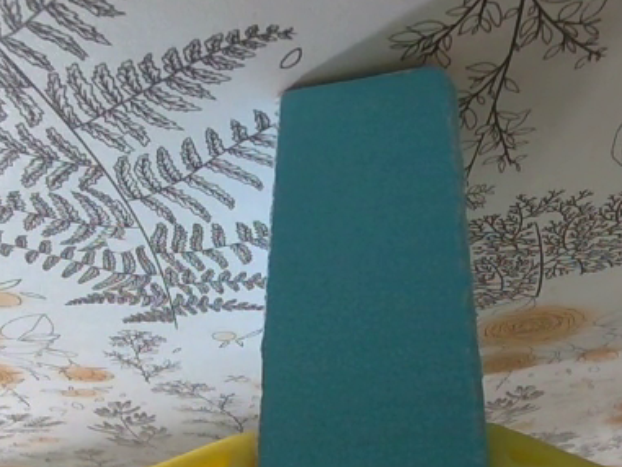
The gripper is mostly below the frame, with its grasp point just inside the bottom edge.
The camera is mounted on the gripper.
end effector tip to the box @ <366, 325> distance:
0.023 m
